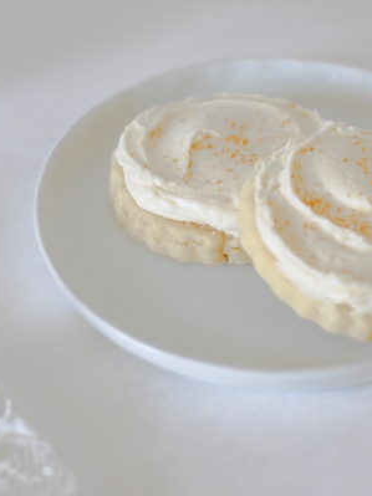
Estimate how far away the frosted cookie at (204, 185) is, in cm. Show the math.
Opposite edges: (123, 129), (319, 128)
True size ≈ 6.1 cm
Size in the image = √((319 − 123)² + (129 − 128)²) = 196 px
Focal length ≈ 1500 px
Depth = focal length × true size / size in the image = 1500 × 6.1 / 196 = 46.7 cm
